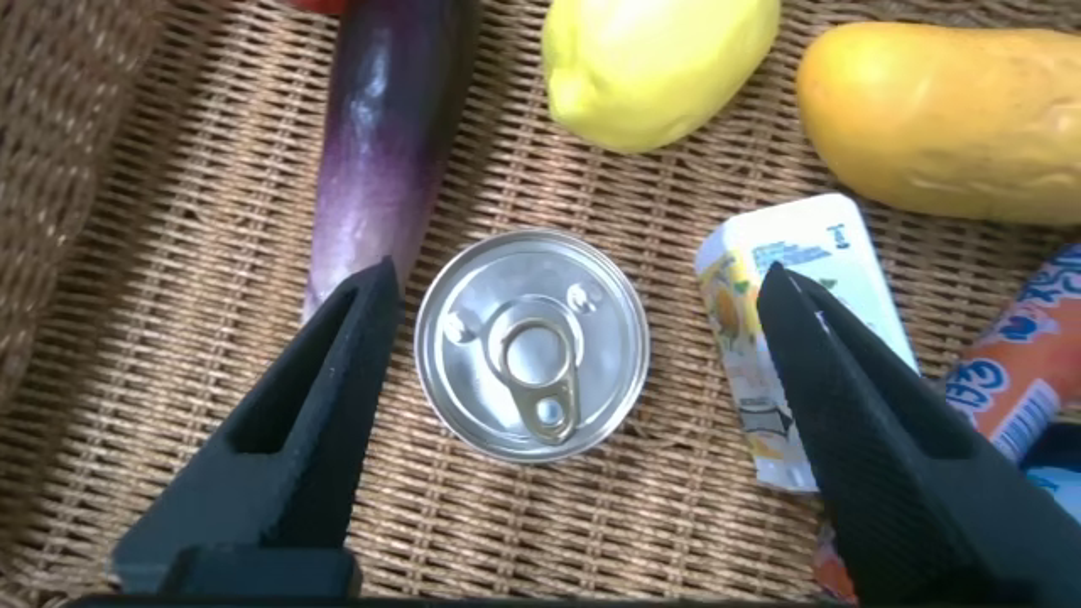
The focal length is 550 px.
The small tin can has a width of 6.4 cm.
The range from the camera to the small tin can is 15.1 cm.
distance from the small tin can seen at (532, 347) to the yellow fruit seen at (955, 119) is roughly 14.2 cm
